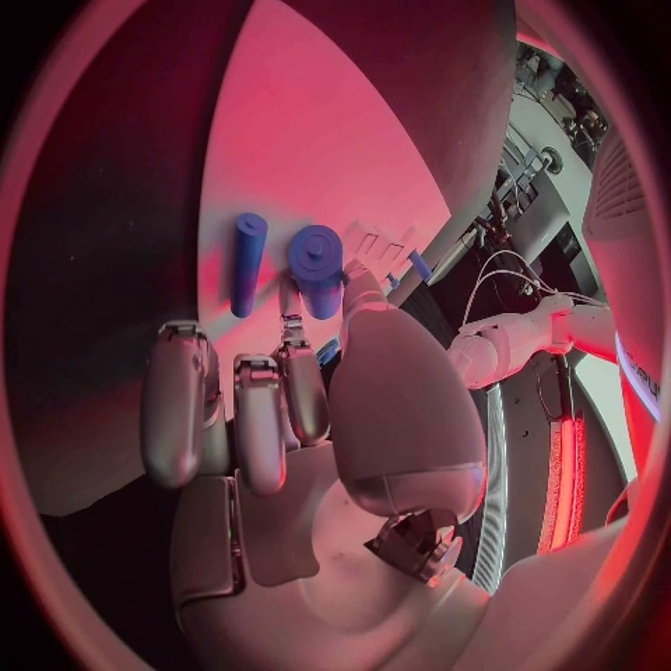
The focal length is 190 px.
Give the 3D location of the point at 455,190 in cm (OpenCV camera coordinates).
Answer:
(19.2, -17.7, 21.9)

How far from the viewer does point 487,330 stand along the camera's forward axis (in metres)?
0.317

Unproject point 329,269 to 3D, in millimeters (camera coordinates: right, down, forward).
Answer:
(-1, -32, 112)

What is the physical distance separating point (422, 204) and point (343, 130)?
6.26 inches

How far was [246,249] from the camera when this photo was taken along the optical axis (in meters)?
0.080

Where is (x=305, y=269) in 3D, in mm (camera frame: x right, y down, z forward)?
(-15, -32, 112)

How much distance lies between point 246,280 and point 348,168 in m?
0.078

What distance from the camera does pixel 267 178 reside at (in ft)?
0.232

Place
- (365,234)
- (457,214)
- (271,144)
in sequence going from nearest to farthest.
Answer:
(271,144) → (365,234) → (457,214)

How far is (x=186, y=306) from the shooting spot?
9.1cm

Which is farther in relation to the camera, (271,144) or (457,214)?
(457,214)

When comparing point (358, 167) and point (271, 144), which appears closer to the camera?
point (271, 144)

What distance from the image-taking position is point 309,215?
10.5 cm

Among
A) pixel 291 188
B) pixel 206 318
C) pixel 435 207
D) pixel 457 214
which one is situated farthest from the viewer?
pixel 457 214

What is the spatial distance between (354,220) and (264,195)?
7.9cm

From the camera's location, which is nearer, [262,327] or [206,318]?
[206,318]

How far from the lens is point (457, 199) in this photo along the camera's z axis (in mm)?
253

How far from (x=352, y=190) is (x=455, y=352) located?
0.326 m

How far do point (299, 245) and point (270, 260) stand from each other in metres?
0.020

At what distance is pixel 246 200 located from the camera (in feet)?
0.238

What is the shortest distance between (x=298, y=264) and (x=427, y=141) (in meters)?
0.132

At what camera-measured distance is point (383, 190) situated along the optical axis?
128mm

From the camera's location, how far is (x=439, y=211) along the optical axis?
235mm
